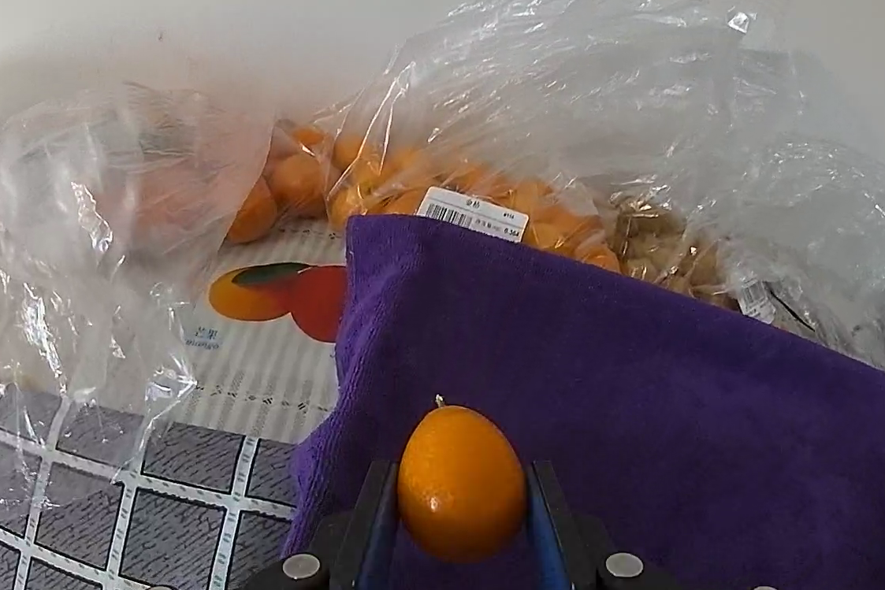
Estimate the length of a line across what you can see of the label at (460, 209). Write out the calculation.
Physical span ≈ 5.5 cm
Edges: (423, 199), (524, 228)
Span in pixels = √((524 − 423)² + (228 − 199)²) = 105 px
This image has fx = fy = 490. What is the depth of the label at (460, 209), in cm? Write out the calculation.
Depth = focal length × physical span ÷ span in pixels = 490 × 5.5 ÷ 105 = 25.7 cm
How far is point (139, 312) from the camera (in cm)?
16.1
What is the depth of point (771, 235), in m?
0.27
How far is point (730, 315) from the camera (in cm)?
22.2
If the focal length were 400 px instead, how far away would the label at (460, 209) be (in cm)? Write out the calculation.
Depth = focal length × physical span ÷ span in pixels = 400 × 5.5 ÷ 105 = 21.0 cm
